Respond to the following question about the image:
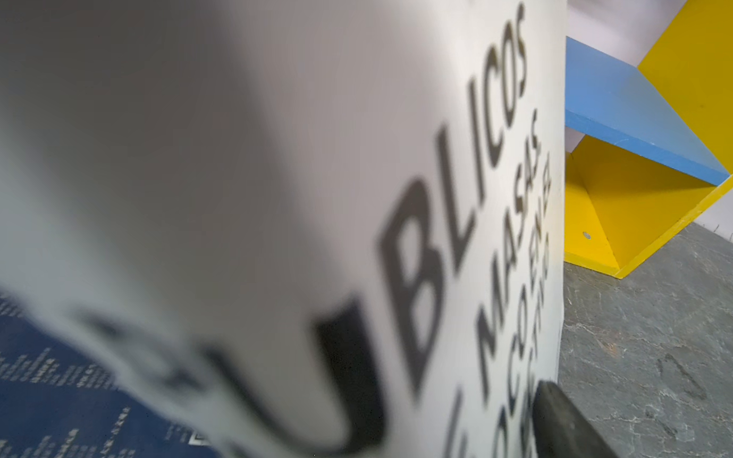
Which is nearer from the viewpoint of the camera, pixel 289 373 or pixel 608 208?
pixel 289 373

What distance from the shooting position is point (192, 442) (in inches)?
7.29

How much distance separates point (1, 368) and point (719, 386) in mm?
511

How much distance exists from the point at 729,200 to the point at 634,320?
14.36 inches

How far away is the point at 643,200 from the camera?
336mm

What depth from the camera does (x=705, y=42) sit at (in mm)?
296

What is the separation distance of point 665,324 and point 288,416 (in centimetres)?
43.6

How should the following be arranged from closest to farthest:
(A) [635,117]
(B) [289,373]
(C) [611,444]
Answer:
(B) [289,373]
(C) [611,444]
(A) [635,117]

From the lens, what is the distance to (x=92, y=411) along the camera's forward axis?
7.30 inches

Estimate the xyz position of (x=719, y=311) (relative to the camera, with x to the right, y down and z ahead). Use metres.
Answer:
(0.415, 0.093, 0.370)

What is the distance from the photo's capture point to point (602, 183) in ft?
1.320

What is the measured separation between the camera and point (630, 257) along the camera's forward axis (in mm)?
343

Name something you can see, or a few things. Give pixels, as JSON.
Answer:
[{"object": "white book", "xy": [237, 140]}]

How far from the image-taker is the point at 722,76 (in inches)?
10.80

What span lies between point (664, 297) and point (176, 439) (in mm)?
451

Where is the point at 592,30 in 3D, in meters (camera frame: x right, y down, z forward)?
(0.314, -0.258, 0.435)

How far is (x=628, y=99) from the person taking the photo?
0.975ft

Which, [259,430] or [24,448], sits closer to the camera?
[259,430]
